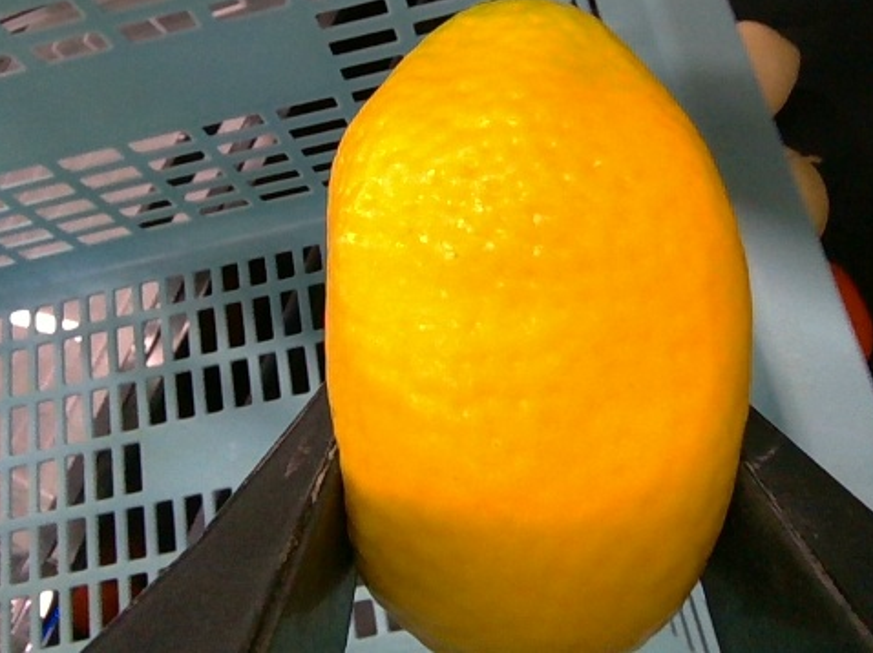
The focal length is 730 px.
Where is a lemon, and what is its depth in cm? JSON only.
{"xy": [539, 323], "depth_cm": 6.7}
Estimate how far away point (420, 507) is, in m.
0.069
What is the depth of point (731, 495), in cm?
7.5
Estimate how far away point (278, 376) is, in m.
0.342
